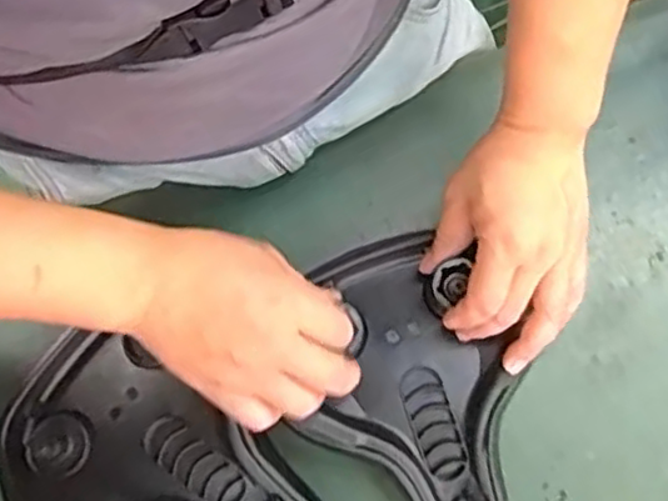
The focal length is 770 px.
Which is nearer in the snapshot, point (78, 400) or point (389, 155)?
point (78, 400)

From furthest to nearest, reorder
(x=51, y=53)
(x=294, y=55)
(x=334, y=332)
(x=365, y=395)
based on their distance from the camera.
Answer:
(x=365, y=395), (x=334, y=332), (x=294, y=55), (x=51, y=53)

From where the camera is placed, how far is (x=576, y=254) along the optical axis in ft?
1.577

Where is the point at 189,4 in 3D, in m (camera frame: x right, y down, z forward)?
(-0.059, -0.103, 0.324)

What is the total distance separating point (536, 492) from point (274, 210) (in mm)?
291

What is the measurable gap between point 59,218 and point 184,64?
12.1 cm

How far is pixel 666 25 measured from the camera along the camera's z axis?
617mm

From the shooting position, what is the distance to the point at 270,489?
536 millimetres

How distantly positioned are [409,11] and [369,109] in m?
0.082

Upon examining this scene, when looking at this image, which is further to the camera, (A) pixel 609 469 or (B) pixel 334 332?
(A) pixel 609 469

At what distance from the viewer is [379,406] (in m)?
0.537

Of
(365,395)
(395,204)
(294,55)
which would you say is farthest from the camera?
(395,204)

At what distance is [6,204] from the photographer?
41.6cm

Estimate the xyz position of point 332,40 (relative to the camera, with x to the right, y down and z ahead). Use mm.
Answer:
(0, -115, 413)

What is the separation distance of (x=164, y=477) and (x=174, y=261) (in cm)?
17.8

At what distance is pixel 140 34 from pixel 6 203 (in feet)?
0.444

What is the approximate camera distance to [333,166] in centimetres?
64.0

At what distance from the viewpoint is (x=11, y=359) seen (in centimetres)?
65.0

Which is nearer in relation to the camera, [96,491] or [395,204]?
[96,491]

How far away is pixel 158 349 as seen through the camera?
469mm

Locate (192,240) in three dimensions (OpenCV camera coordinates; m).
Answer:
(-0.077, -0.007, 0.450)

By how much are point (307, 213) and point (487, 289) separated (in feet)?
0.658

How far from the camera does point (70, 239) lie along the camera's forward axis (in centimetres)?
42.5
